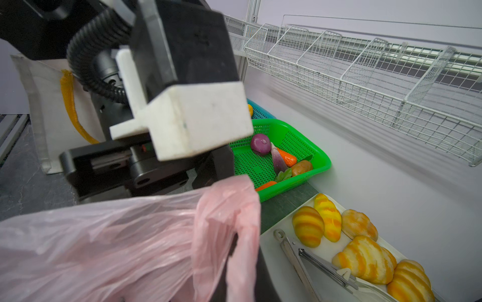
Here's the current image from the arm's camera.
true width of the purple onion at x=260, y=141: 68 millimetres.
the white tray at x=288, y=285 camera range: 295 millimetres.
